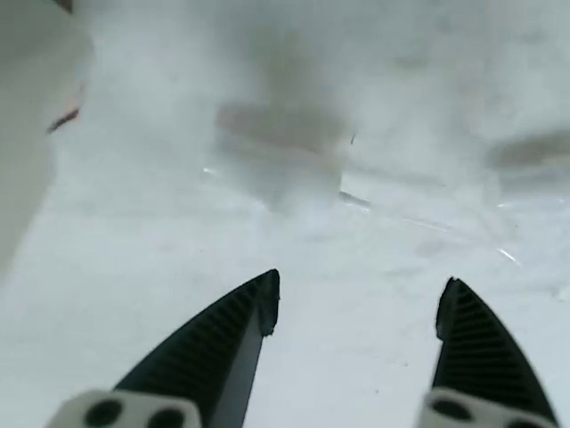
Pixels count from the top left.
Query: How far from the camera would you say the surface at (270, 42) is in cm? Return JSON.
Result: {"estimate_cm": 11.4}
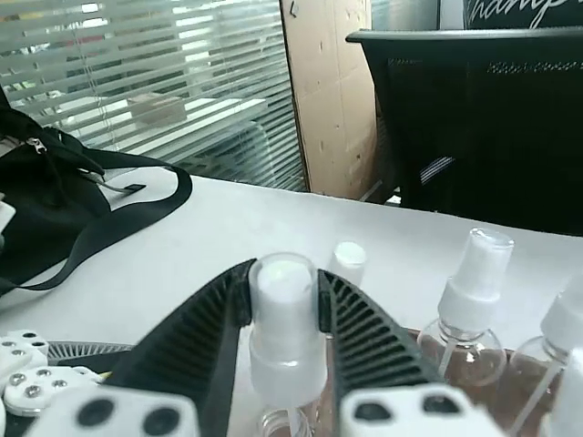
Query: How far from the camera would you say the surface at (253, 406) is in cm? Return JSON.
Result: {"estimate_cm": 28.7}
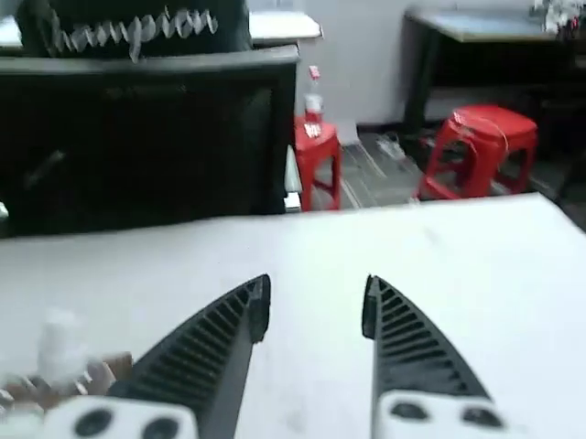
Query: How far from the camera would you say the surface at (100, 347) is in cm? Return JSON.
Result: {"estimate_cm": 34.7}
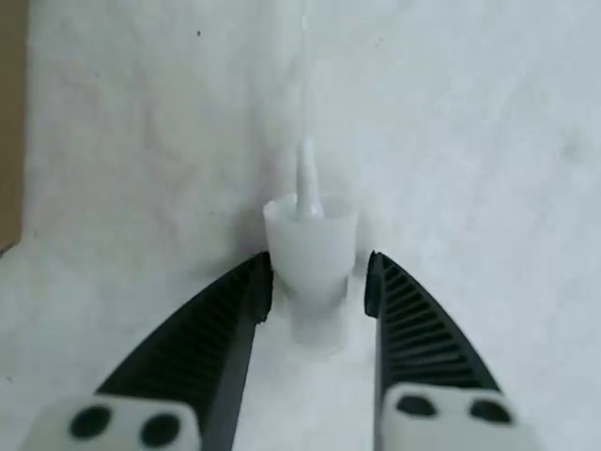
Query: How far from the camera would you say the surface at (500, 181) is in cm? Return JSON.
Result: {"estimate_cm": 13.5}
